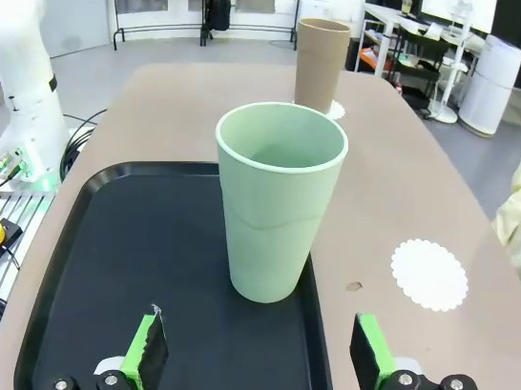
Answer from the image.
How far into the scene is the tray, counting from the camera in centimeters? 32cm
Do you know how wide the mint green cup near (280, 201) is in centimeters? 7cm
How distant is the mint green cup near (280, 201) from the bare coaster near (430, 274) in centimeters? 24cm
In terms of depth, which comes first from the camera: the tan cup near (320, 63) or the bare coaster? the bare coaster
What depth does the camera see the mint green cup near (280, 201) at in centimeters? 21cm
